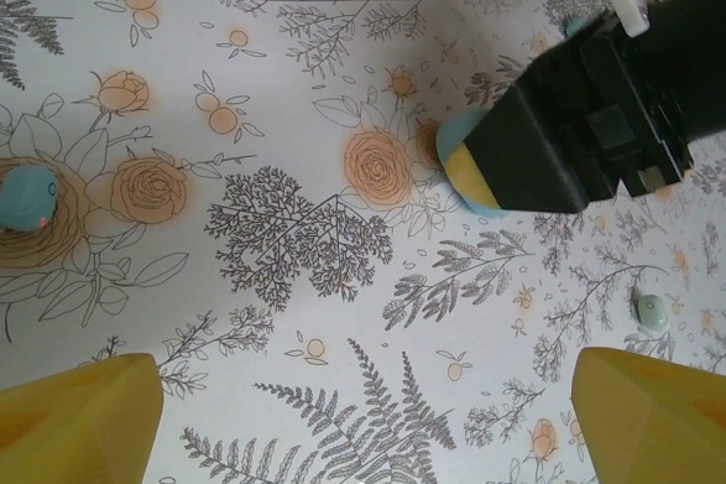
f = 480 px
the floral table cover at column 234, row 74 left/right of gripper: Left
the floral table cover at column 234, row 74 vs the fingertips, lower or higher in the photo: Higher
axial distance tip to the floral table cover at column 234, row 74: 5.7 inches
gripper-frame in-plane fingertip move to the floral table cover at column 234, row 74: 2.2 inches to the left; 1.1 inches up
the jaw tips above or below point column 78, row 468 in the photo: Above
